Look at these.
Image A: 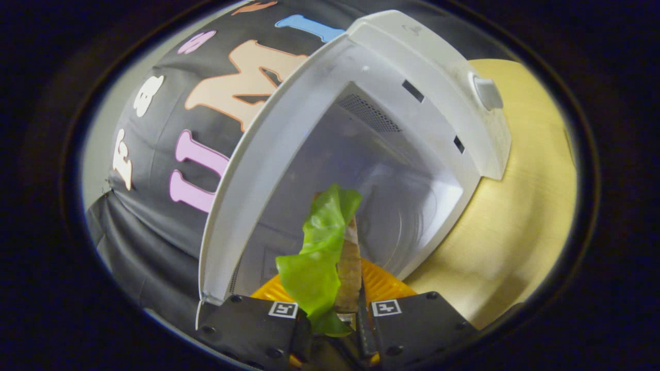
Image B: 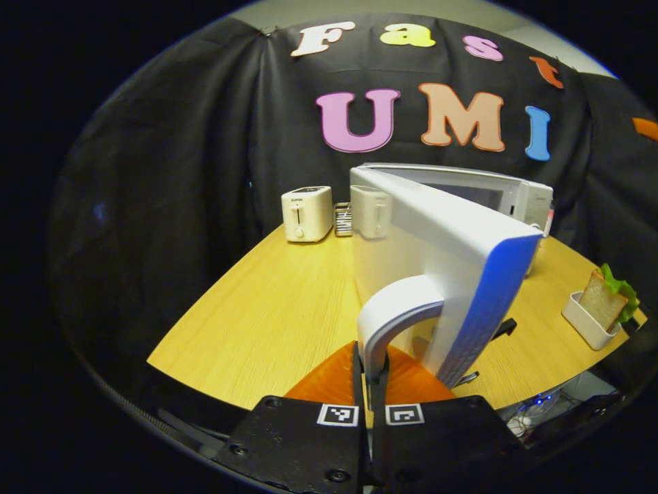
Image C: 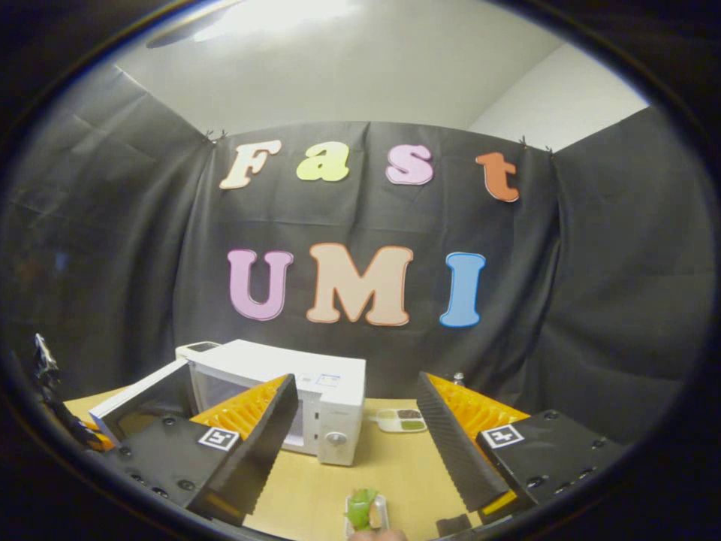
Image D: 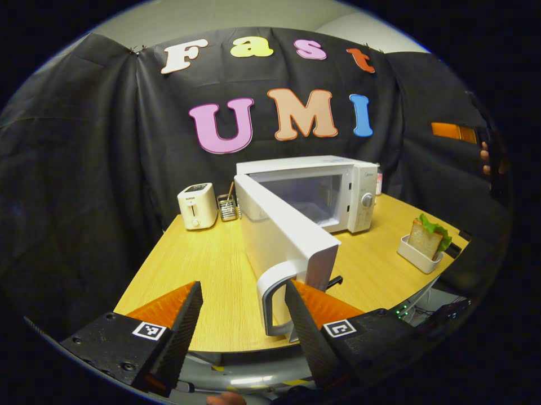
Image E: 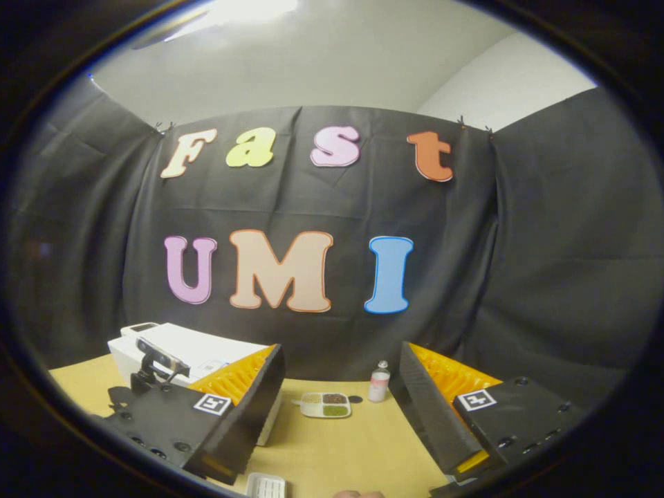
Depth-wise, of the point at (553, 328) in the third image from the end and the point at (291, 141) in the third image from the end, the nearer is the point at (553, 328) in the third image from the end.
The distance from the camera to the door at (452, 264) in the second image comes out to 3.1 inches.
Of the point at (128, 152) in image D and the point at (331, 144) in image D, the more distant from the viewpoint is the point at (331, 144) in image D.
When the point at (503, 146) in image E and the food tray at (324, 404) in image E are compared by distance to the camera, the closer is the food tray at (324, 404) in image E.
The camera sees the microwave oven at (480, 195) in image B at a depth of 13.0 inches.
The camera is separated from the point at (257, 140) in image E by 32.0 inches.
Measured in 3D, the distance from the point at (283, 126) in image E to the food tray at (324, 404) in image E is 48.7 inches.
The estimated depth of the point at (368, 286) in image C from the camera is 33.9 inches.
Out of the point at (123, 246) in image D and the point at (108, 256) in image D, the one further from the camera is the point at (123, 246) in image D.
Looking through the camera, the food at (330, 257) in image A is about 3.5 inches away.
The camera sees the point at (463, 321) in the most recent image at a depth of 29.4 inches.
